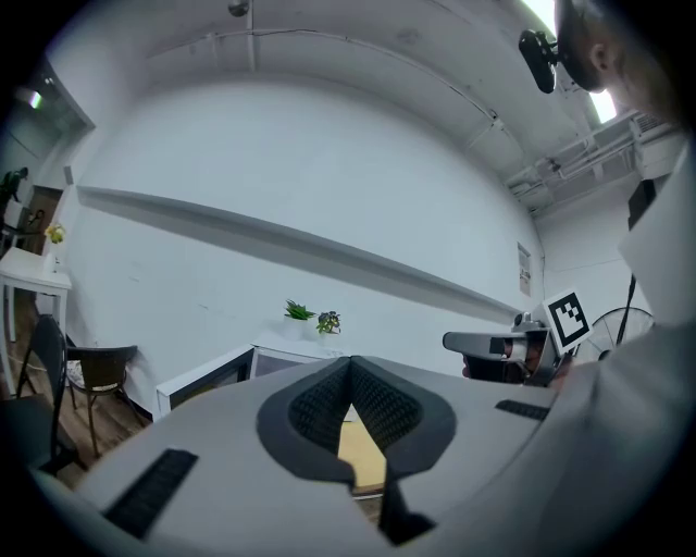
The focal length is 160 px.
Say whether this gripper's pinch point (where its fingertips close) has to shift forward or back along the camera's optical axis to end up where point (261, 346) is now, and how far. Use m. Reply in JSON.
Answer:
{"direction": "forward", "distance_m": 0.401}

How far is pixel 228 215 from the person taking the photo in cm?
72.7

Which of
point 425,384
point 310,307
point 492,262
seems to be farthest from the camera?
point 492,262

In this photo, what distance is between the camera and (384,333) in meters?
0.961

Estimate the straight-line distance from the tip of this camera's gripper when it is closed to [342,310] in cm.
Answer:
81.4

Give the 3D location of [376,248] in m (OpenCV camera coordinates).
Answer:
(0.146, -0.156, 0.830)

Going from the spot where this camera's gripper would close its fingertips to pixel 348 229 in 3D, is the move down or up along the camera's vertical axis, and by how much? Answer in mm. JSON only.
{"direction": "up", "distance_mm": 305}

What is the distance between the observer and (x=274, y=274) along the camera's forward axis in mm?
844

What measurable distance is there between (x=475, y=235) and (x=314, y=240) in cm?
119.7

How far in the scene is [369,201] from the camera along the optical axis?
86.1cm

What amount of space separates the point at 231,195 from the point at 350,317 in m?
0.928

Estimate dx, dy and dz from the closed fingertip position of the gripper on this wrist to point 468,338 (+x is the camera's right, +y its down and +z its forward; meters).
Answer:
(0.144, 0.023, 0.065)

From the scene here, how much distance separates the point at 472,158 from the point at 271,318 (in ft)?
7.560

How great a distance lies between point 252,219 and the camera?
723 mm

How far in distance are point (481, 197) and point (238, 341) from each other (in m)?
2.144

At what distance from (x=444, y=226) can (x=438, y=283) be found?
386 mm

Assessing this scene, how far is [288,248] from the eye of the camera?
0.876 metres

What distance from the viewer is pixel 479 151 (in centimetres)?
133.0

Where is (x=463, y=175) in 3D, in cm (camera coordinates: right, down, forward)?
(102.4, -91.7, 114.1)

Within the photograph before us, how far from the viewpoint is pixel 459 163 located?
115.6 cm

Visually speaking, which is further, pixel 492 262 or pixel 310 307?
pixel 492 262

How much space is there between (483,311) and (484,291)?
12.72 inches

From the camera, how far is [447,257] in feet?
3.127

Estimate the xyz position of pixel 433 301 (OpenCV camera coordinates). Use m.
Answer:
(0.596, 0.163, 1.073)

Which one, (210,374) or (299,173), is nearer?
(210,374)

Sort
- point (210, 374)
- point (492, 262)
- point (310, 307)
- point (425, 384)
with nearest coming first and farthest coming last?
point (425, 384)
point (210, 374)
point (310, 307)
point (492, 262)
